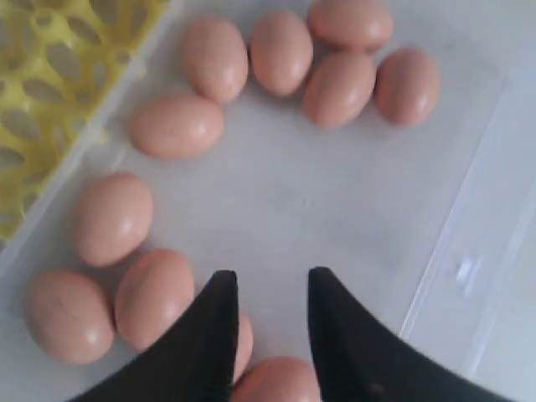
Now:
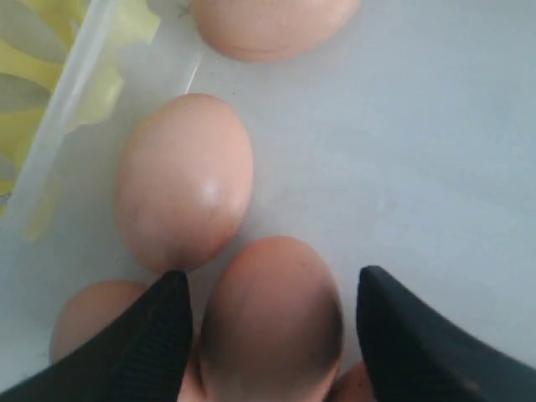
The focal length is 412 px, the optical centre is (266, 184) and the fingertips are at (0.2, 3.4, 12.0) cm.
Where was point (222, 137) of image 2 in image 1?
[137, 197]
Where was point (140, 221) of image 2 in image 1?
[87, 238]
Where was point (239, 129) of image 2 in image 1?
[146, 193]
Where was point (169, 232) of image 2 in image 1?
[102, 245]
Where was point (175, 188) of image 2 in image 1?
[109, 222]
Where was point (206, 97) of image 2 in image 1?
[130, 176]
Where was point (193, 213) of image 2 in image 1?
[117, 235]
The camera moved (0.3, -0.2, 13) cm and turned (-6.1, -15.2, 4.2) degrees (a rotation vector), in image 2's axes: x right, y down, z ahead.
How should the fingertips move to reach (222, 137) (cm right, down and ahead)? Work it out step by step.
Same point in image 1: (137, 197)
Lens distortion: small
Without the rotation = (137, 197) rotated by (6.1, 15.2, -4.2) degrees = (250, 158)
Disparity in x = 250 − 222 = 28 px
Pixels from centre = 250 − 266 = -16 px
Depth = (focal length × move right − pixels from centre × move ahead) ÷ disparity = (412 × 0.3 − (-16) × 13) ÷ 28 = (123.6 − (-208)) ÷ 28 = 331.6 ÷ 28 = 11.8 cm
Right of the camera = (x − centre x) × depth ÷ focal length = (222 − 266) × 11.8 ÷ 412 = -1.3 cm
Down from the camera = (y − centre y) × depth ÷ focal length = (137 − 184) × 11.8 ÷ 412 = -1.3 cm
Offset = (right, down, depth) − fingertips = (-1.3, -1.3, 11.8) − (0.2, 3.4, 12.0) = (-1.5, -4.7, -0.2) cm
Between the fingers? no
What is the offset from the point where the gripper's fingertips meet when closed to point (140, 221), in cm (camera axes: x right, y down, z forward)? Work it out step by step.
Same point in image 1: (87, 238)
Lens distortion: small
Without the rotation = (87, 238) rotated by (6.1, 15.2, -4.2) degrees = (209, 199)
Disparity in x = 209 − 140 = 69 px
Pixels from centre = 209 − 266 = -57 px
Depth = (focal length × move right − pixels from centre × move ahead) ÷ disparity = (412 × 0.3 − (-57) × 13) ÷ 69 = (123.6 − (-741)) ÷ 69 = 864.6 ÷ 69 = 12.5 cm
Right of the camera = (x − centre x) × depth ÷ focal length = (140 − 266) × 12.5 ÷ 412 = -3.8 cm
Down from the camera = (y − centre y) × depth ÷ focal length = (221 − 184) × 12.5 ÷ 412 = 1.1 cm
Offset = (right, down, depth) − fingertips = (-3.8, 1.1, 12.5) − (0.2, 3.4, 12.0) = (-4.0, -2.3, 0.5) cm
Between the fingers? no
